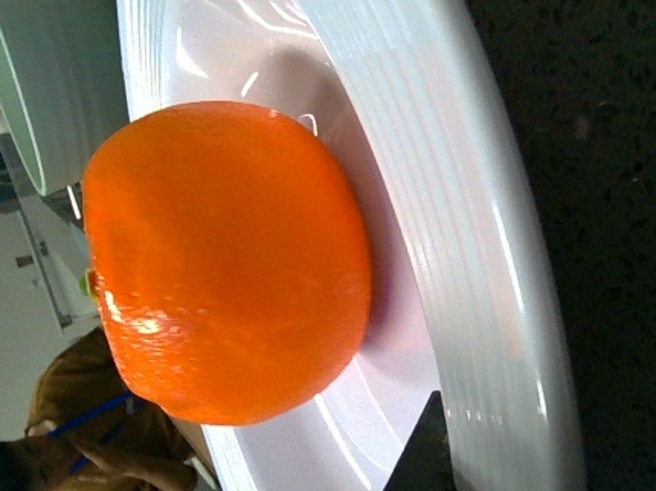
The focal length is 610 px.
Q1. To slide the orange at [226, 231] toward the centre of the photo, which side of it should you push on, right or left?
Options: right | left
A1. left

Q2. If the arm reached for the image centre instead of the orange at [226, 231], which way would it be off from the orange at [226, 231], left or right?
Options: right | left
A2. right

